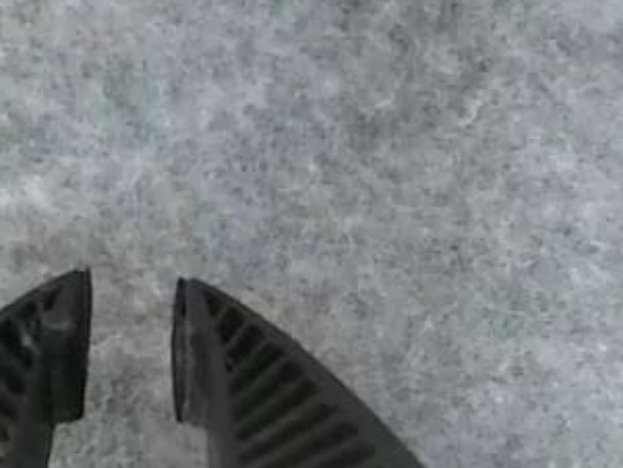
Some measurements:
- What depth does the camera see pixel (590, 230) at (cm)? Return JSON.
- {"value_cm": 16.0}
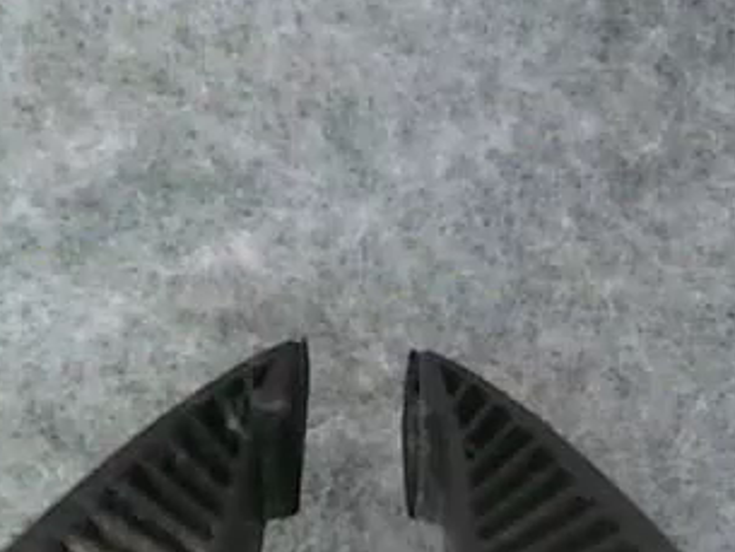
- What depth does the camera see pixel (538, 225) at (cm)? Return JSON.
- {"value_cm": 14.5}
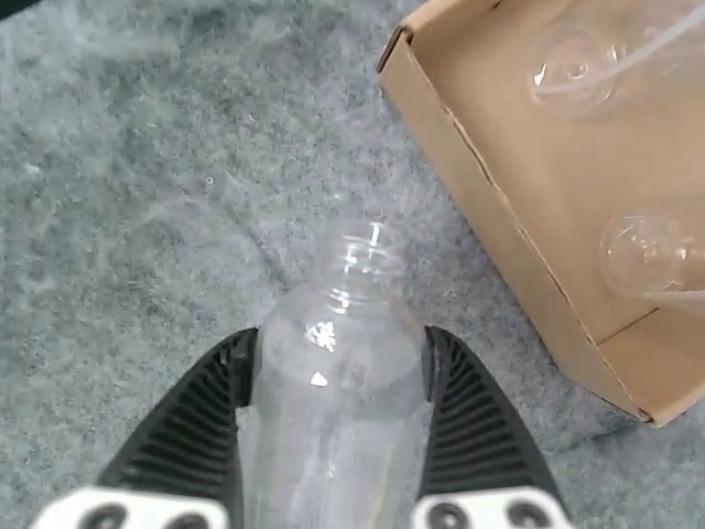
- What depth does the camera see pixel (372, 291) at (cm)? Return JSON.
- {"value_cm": 15.3}
